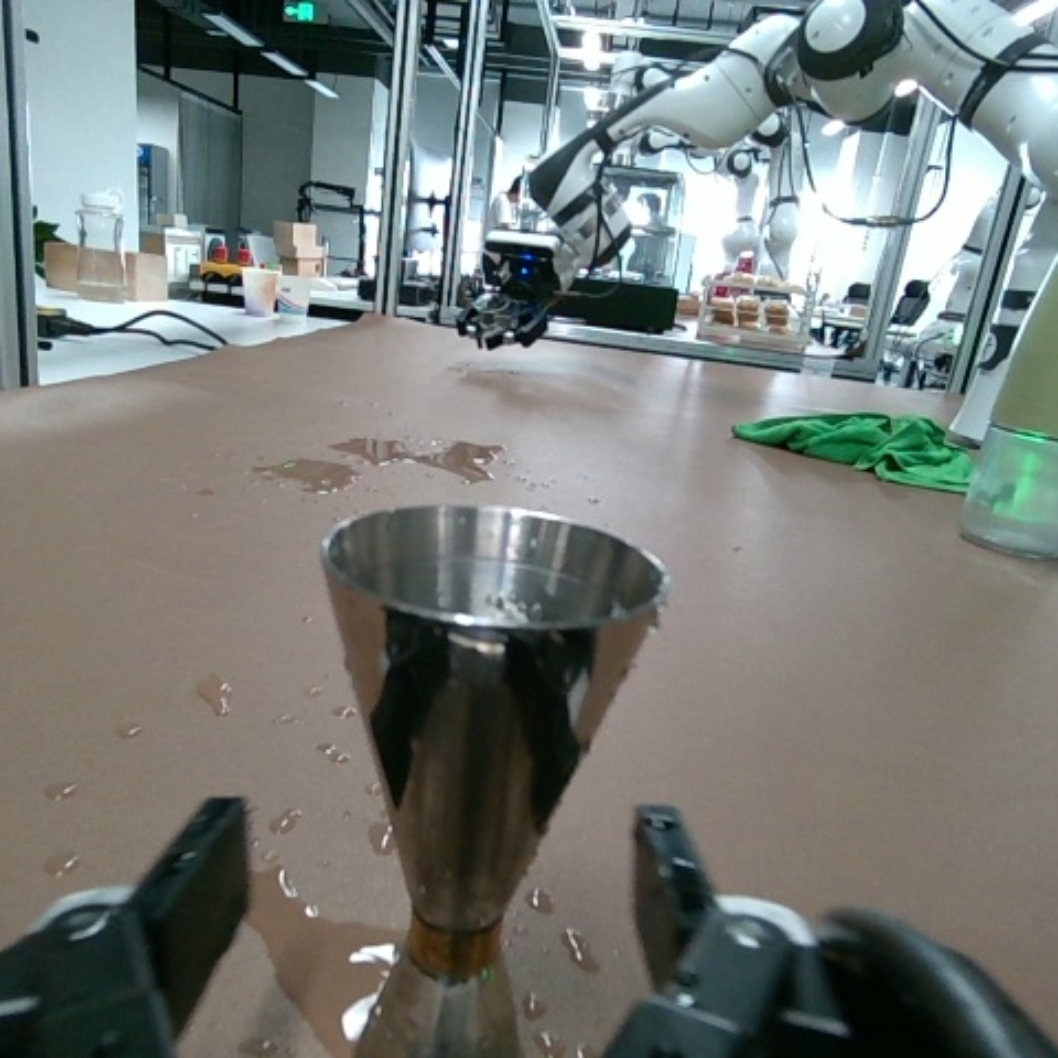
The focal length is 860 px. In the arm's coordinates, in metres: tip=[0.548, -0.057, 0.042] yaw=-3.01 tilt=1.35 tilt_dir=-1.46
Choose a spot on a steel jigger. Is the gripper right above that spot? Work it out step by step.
Steel jigger: at (492, 730)
Going straight down, the gripper lands at: (432, 948)
Gap right in the picture: about 0.006 m
Gap up in the picture: about -0.032 m, ignoring height (the point only appears above the landing spot because of the viewpoint)
Picture right, in the arm's axes = (cos(yaw), sin(yaw)) = (cos(-3.01), sin(-3.01)) = (-0.991, -0.131)
Picture up, in the arm's axes = (-sin(yaw), cos(yaw)) = (0.131, -0.991)
Move = gap right * picture right + gap up * picture up = 0.006 * (-0.991, -0.131) + (-0.032) * (0.131, -0.991) = (-0.010, 0.031) m
Goal = tip + move = (0.548, -0.057) + (-0.010, 0.031) = (0.538, -0.026) m
Length of the move = sqrt((-0.010)^2 + 0.031^2) = 0.033 m
Lined up (within 0.02 m)? 0.033 >= 0.02, so no
